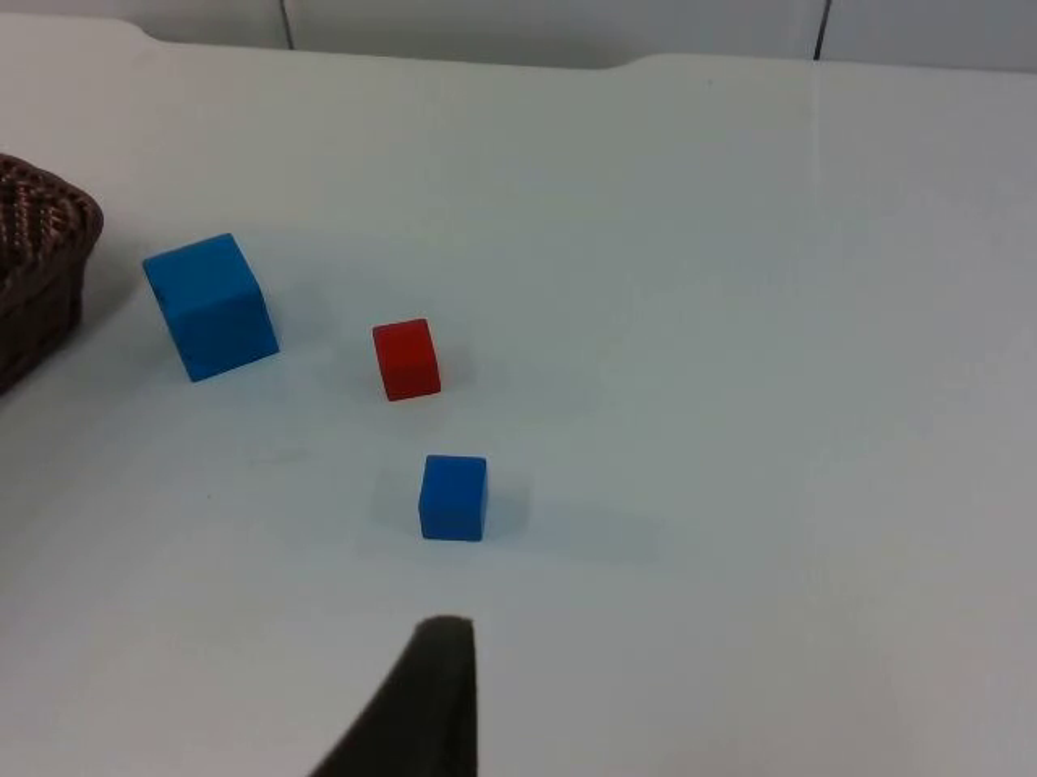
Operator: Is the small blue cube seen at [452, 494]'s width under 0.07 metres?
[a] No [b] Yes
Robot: [b] Yes
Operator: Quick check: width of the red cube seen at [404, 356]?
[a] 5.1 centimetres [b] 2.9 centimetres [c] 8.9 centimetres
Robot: [b] 2.9 centimetres
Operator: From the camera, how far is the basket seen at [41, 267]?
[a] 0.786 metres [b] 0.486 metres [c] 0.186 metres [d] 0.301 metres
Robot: [b] 0.486 metres
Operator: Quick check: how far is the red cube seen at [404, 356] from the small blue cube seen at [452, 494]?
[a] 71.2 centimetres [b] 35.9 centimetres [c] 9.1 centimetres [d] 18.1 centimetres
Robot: [c] 9.1 centimetres
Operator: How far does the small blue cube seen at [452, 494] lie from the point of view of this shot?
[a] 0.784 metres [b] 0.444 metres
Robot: [b] 0.444 metres
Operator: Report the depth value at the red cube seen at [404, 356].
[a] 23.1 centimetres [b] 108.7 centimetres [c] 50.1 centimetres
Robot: [c] 50.1 centimetres
